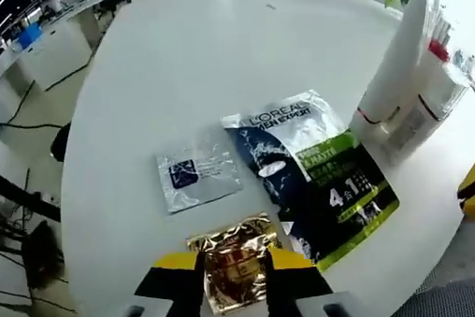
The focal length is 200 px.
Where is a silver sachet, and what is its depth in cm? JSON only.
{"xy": [196, 180], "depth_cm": 16.2}
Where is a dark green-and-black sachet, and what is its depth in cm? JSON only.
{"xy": [315, 170], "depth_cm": 15.8}
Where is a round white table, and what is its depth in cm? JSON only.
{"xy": [204, 44], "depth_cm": 28.1}
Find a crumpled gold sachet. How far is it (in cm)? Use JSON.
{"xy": [237, 249], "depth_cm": 13.3}
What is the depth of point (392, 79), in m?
0.10
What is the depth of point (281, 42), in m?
0.28
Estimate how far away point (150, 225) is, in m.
0.14
